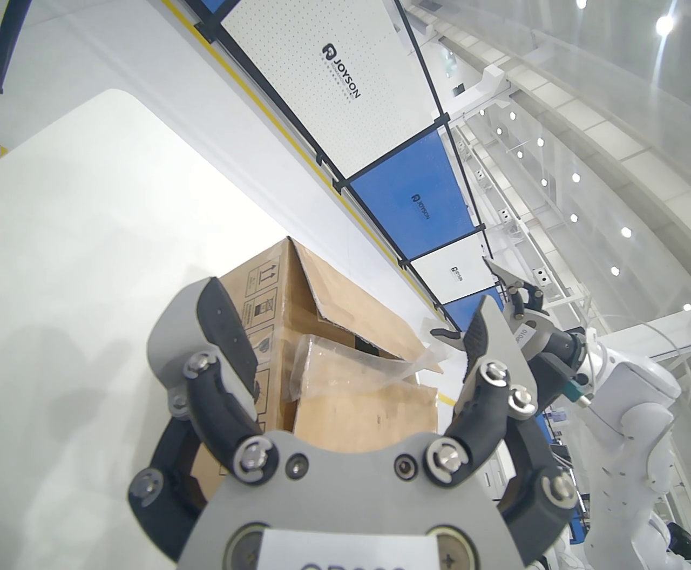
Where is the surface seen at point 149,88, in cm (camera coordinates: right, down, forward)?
(-91.6, -89.4, 108.9)

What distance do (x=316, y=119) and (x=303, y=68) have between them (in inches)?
13.75

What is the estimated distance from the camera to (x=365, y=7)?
1.521 m

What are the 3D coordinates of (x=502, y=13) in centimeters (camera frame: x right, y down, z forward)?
(300.0, -541.5, 458.3)

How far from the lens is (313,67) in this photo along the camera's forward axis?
69.89 inches

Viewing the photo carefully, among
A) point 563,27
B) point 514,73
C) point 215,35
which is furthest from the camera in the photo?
point 514,73

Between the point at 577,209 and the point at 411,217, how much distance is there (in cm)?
445.1

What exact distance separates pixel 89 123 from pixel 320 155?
89.10 inches

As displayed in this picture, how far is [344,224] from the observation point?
2.395 metres

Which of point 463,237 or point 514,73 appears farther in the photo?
point 514,73

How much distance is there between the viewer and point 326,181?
2381mm

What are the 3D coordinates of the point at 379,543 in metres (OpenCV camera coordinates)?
(0.005, 0.049, 0.046)

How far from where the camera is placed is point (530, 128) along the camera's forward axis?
5.079 m

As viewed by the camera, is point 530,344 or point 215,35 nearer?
point 530,344

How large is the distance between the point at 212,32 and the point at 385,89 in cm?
123.6

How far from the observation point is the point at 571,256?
5050 millimetres

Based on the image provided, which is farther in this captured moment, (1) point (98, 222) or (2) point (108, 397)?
(1) point (98, 222)

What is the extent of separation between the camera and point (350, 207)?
2650mm

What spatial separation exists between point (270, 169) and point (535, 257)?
18.490ft

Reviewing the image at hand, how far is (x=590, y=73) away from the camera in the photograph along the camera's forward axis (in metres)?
3.657

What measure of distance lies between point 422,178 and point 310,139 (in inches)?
44.24

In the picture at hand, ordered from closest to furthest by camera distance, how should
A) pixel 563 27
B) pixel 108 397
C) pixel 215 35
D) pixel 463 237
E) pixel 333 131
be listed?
pixel 108 397
pixel 215 35
pixel 333 131
pixel 463 237
pixel 563 27

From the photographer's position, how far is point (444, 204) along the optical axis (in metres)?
2.782
